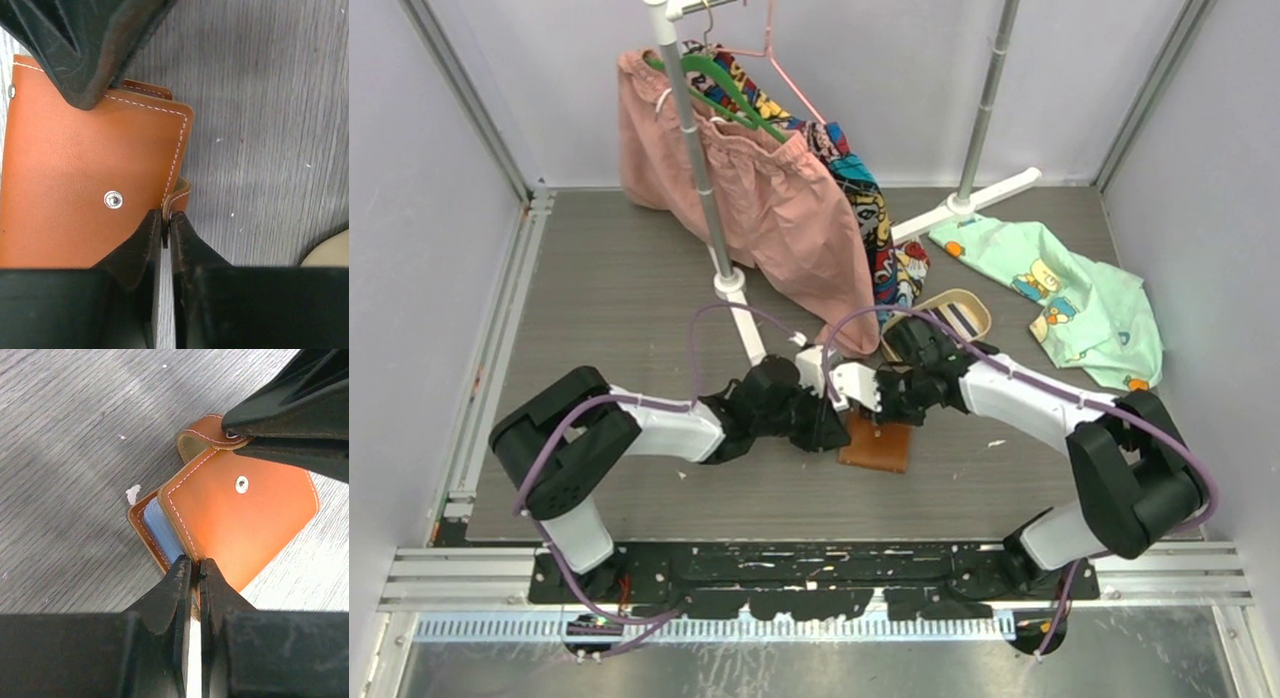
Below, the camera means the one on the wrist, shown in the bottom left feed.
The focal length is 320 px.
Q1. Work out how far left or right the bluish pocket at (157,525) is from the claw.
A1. left: 17 mm

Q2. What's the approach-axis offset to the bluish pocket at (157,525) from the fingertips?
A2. 11 mm

